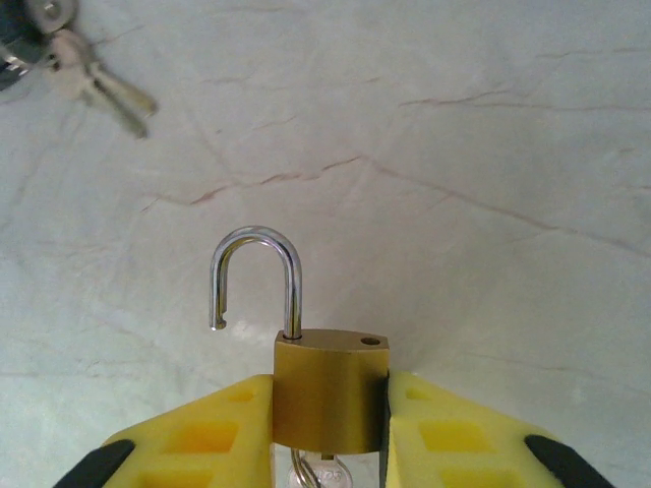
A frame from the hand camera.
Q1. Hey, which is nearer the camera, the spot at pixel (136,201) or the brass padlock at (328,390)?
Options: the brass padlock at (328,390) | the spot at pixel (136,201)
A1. the brass padlock at (328,390)

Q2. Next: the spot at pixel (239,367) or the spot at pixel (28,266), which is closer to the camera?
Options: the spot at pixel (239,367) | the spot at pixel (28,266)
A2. the spot at pixel (239,367)

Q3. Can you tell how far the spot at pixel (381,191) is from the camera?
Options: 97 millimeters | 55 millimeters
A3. 97 millimeters

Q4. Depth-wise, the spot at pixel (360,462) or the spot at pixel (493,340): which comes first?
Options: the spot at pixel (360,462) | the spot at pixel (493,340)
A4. the spot at pixel (493,340)

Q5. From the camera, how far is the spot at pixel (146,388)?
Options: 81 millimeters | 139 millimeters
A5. 139 millimeters

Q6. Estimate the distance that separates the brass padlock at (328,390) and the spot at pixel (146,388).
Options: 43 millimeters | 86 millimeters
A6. 86 millimeters

